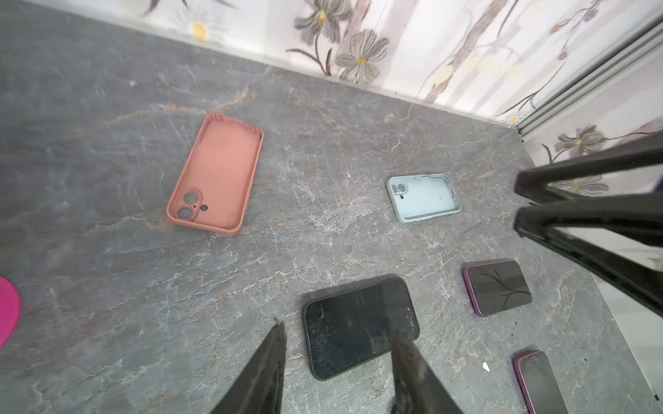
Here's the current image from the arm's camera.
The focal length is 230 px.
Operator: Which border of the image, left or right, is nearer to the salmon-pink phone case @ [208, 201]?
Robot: left
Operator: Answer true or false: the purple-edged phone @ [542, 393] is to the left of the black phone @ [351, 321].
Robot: false
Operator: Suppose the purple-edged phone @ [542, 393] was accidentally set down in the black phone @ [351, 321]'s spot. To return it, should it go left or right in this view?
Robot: right
